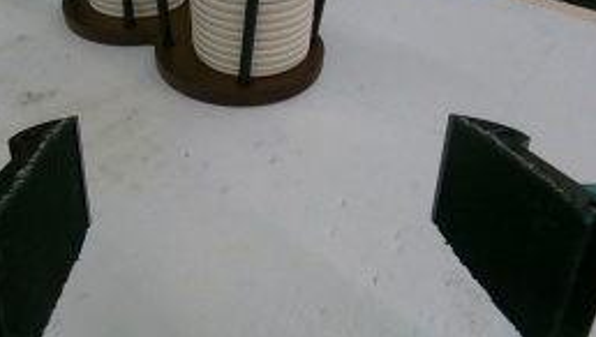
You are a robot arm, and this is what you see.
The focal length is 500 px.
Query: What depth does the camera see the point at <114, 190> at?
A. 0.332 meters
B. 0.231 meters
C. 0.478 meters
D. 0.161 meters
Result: B
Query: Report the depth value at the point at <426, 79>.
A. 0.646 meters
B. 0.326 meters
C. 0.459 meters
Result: B
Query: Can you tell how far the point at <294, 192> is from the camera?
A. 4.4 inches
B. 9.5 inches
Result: B
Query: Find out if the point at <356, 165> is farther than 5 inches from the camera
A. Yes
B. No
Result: A
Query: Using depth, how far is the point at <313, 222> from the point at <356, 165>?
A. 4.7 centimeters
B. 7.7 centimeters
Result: A
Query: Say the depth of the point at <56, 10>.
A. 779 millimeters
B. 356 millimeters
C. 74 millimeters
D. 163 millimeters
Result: B
